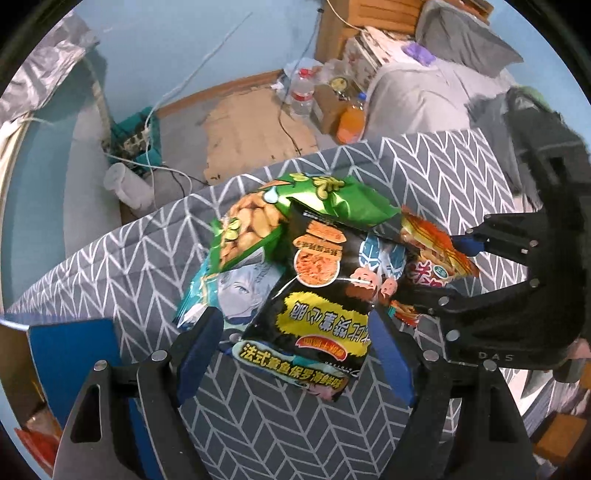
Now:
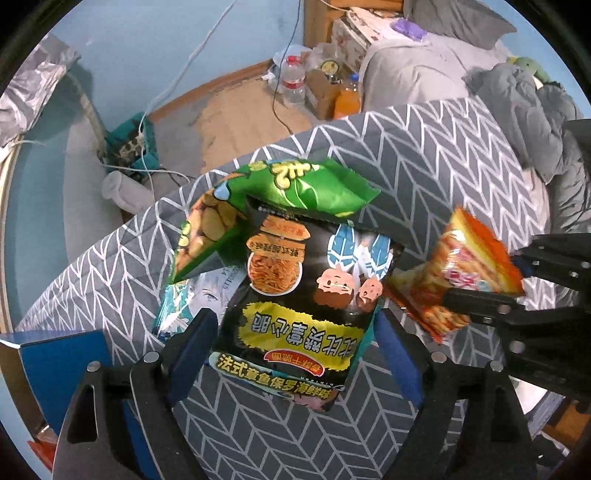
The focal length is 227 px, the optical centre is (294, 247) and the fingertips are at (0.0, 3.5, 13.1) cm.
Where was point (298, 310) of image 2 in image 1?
[332, 301]
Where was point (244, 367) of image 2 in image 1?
[266, 356]
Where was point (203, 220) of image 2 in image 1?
[253, 219]
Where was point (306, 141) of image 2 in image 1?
[331, 158]
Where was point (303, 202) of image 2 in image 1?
[336, 212]
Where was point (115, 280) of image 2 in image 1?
[134, 269]
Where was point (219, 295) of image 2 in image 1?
[251, 288]
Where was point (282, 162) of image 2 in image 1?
[320, 176]
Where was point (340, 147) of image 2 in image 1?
[359, 167]
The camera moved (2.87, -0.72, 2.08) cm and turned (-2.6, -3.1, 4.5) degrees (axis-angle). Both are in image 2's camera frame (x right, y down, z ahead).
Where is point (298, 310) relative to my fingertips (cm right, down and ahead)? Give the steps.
In image 1: (332, 301)
Lens distortion: small
Corrected for the turn = (332, 301) rotated by (2.6, 3.1, -4.5) degrees = (348, 287)
Disparity in x = 348 - 298 = 50 px
Pixels from centre = 348 - 294 = 54 px
Depth = (focal length · move right - pixels from centre · move ahead) / disparity = (227 · 2.87 - 54 · 2.08) / 50 = (651.49 - 112.32) / 50 = 539.17 / 50 = 10.8 cm
Right of the camera = (x - centre x) · depth / focal length = (298 - 294) · 10.8 / 227 = 0.2 cm
Down from the camera = (y - centre y) · depth / focal length = (310 - 247) · 10.8 / 227 = 3.0 cm
Offset = (right, down, depth) - fingertips = (0.2, 3.0, 10.8) - (0.0, 3.5, 13.1) = (0.2, -0.5, -2.3) cm
Between the fingers? yes
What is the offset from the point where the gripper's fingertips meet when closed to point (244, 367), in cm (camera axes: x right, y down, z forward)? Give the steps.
In image 1: (266, 356)
Lens distortion: too large to triangulate
Depth by eye ≈ 13.8 cm
Right of the camera ≈ -3.4 cm
Down from the camera ≈ 8.2 cm
Offset = (right, down, depth) - fingertips = (-3.4, 8.2, 13.8) - (0.0, 3.5, 13.1) = (-3.4, 4.7, 0.7) cm
Between the fingers? no
